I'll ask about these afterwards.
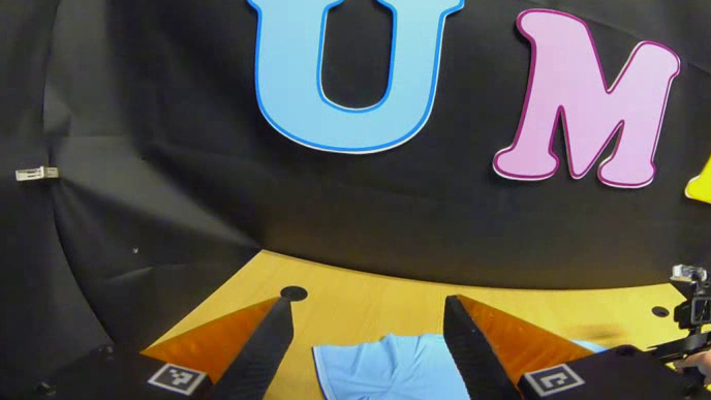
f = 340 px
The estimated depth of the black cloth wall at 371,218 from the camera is 59 centimetres.
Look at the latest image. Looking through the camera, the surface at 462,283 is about 66 centimetres away.
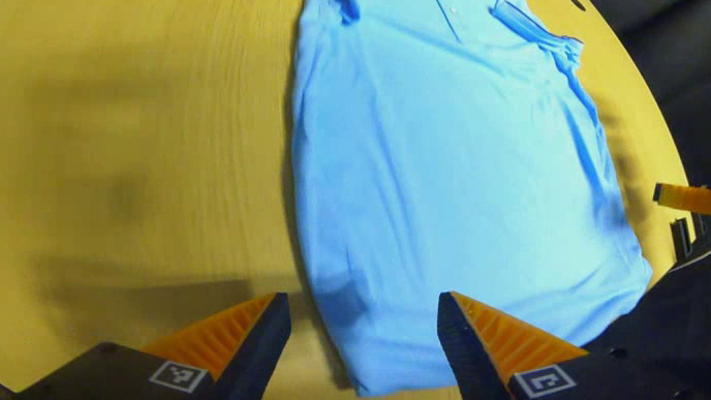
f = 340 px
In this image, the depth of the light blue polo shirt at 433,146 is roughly 23 centimetres.
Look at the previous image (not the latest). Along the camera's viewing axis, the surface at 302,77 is 46 centimetres out.
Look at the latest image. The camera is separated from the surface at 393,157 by 22 centimetres.
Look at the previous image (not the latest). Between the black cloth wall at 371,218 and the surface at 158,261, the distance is 50 centimetres.
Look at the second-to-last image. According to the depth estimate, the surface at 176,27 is 46 centimetres from the camera.
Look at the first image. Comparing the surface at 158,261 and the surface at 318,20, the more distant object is the surface at 158,261.
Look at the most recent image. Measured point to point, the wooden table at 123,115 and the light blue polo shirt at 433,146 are 22 centimetres apart.
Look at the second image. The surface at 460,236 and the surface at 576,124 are 23 centimetres apart.
